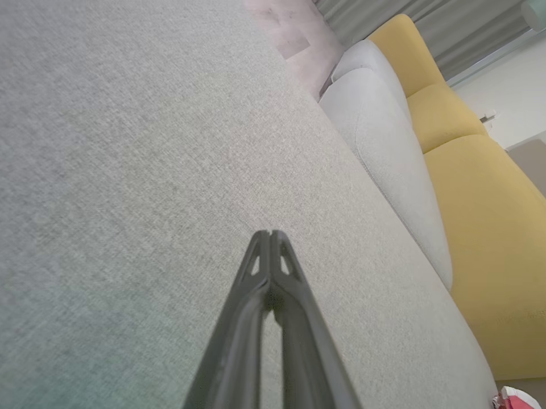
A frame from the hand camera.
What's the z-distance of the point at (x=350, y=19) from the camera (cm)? From where the picture was taken, the point at (x=350, y=19) is about 318.0 centimeters away.
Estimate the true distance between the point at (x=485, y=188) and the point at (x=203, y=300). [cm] Between the point at (x=485, y=188) and the point at (x=203, y=300), the distance is 129.0 centimeters.
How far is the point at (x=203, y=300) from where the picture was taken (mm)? Looking through the camera, the point at (x=203, y=300) is about 140 millimeters away.
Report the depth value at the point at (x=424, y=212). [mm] The point at (x=424, y=212) sits 750 millimeters from the camera.
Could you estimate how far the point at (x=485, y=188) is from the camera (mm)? Along the camera's viewing axis, the point at (x=485, y=188) is 1085 millimeters out.
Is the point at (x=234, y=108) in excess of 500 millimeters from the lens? No
